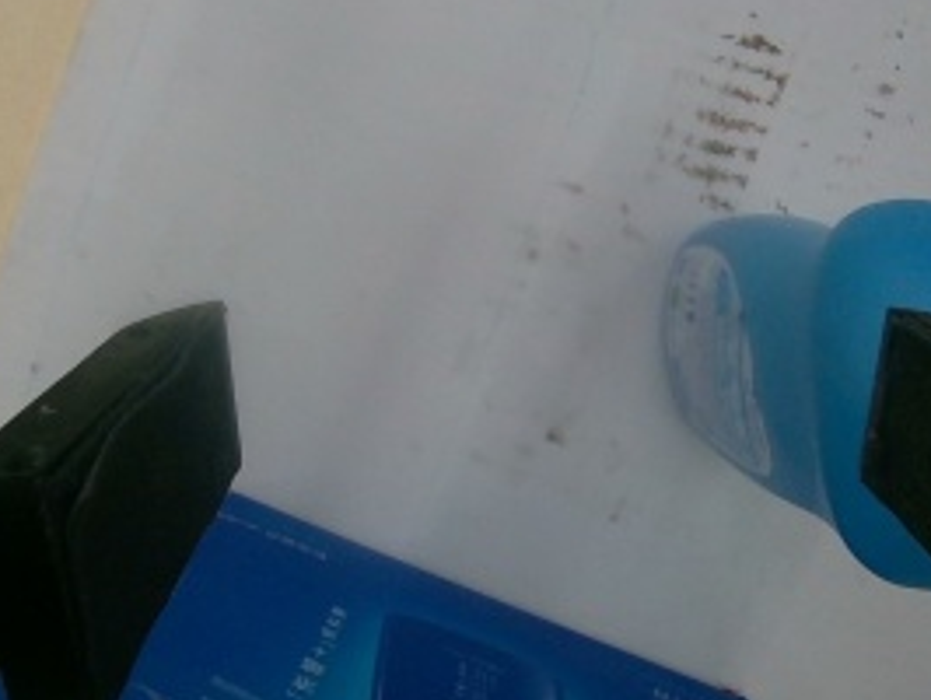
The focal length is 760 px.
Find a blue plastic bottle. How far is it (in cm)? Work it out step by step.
Pixel: (785, 288)
Edge pixels: (775, 491), (930, 205)
Size in the image = √((930 − 775)² + (491 − 205)²) = 325 px
Physical size ≈ 7.8 cm
Distance = focal length × physical size ÷ size in the image = 760 × 7.8 ÷ 325 = 18.2 cm
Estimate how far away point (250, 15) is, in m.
0.313
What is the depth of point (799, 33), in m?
0.306
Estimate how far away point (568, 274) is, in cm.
31.4
